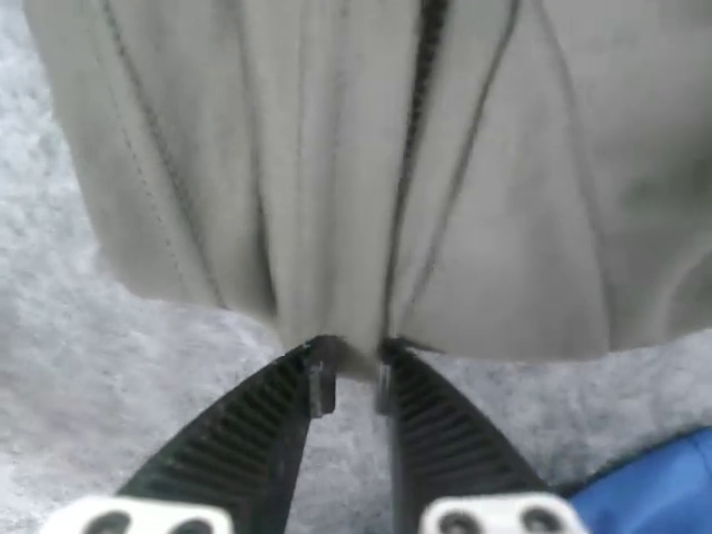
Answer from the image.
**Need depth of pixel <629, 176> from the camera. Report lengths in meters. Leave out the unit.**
0.118

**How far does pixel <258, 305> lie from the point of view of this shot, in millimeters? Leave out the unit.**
128

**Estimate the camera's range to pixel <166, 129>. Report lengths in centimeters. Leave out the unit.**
11.2

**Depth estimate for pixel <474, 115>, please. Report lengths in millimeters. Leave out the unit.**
109

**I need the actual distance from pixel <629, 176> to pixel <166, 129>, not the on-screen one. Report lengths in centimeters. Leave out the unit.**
10.6

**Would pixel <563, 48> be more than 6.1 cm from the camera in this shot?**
yes

